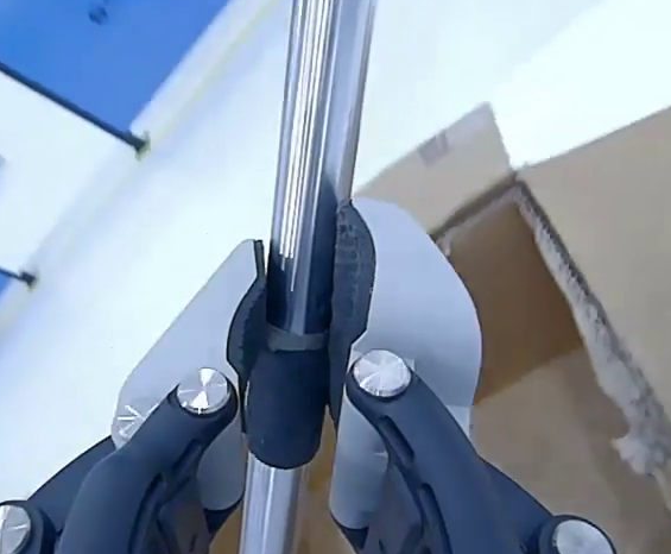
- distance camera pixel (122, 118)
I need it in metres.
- I'd say 3.087 m.
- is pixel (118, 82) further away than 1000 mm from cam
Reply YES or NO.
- YES
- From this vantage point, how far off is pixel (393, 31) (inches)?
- Close to 71.4 in.
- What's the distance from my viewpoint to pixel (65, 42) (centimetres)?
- It's about 272.1 cm away.
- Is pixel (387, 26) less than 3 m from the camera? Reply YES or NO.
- YES
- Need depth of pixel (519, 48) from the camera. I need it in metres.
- Estimated at 1.399 m.
